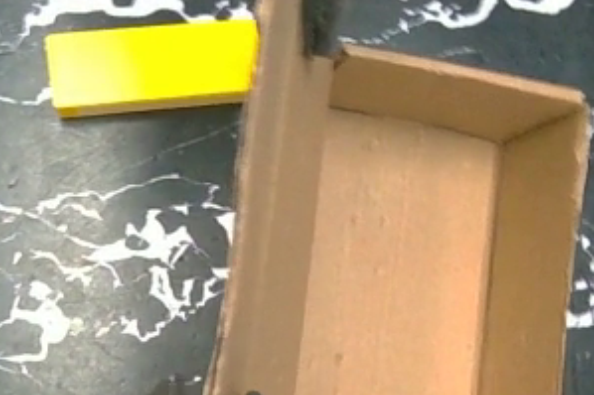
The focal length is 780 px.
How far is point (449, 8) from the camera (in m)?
0.325
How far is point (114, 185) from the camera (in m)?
0.307
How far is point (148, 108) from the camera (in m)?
0.306
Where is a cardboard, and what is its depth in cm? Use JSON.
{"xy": [412, 185], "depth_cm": 30.5}
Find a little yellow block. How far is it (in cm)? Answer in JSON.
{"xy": [199, 62], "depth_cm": 29.8}
